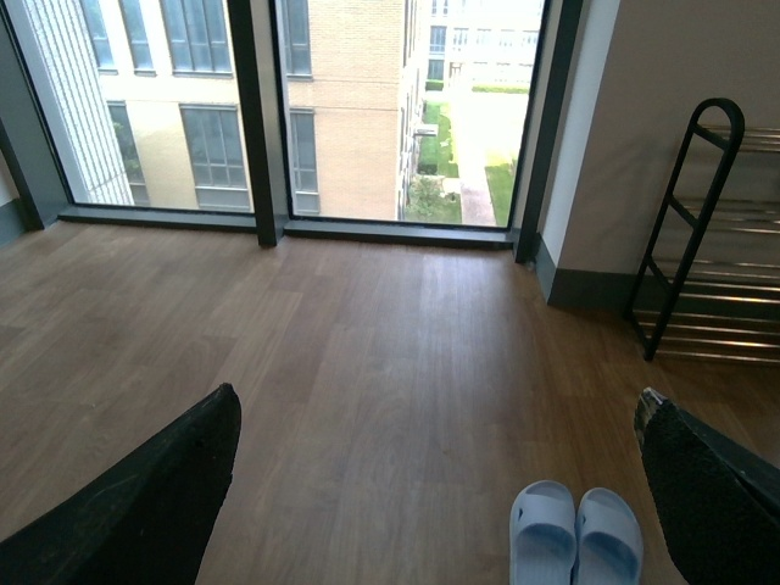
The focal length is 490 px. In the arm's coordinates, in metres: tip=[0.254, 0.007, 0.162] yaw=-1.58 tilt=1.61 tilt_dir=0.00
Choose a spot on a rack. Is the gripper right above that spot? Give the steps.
Rack: pixel (719, 299)
Spot straight below the gripper: (432, 402)
Error right in the picture ≈ 0.058 m
Error up in the picture ≈ 0.008 m
Picture right, in the arm's axes = (cos(yaw), sin(yaw)) = (cos(-1.58), sin(-1.58)) = (-0.009, -1.000)
Picture up, in the arm's axes = (-sin(yaw), cos(yaw)) = (1.000, -0.009)
Move = error right × picture right + error up × picture up = 0.058 × (-0.009, -1.000) + 0.008 × (1.000, -0.009) = (0.007, -0.058) m
New position = tip + move = (0.254, 0.007) + (0.007, -0.058) = (0.261, -0.051) m
Distance to move = √(0.007² + (-0.058)²) = 0.058 m
Lined up (within 0.02 m)? 0.058 ≥ 0.02, so no
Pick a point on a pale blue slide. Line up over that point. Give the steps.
Pale blue slide: pixel (542, 541)
Spot straight below the gripper: (432, 402)
Error right in the picture ≈ 0.009 m
Error up in the picture ≈ -0.042 m
Picture right, in the arm's axes = (cos(yaw), sin(yaw)) = (cos(-1.58), sin(-1.58)) = (-0.009, -1.000)
Picture up, in the arm's axes = (-sin(yaw), cos(yaw)) = (1.000, -0.009)
Move = error right × picture right + error up × picture up = 0.009 × (-0.009, -1.000) + (-0.042) × (1.000, -0.009) = (-0.042, -0.009) m
New position = tip + move = (0.254, 0.007) + (-0.042, -0.009) = (0.212, -0.002) m
Distance to move = √((-0.042)² + (-0.009)²) = 0.043 m
Lined up before moving (within 0.02 m)? 0.043 ≥ 0.02, so no
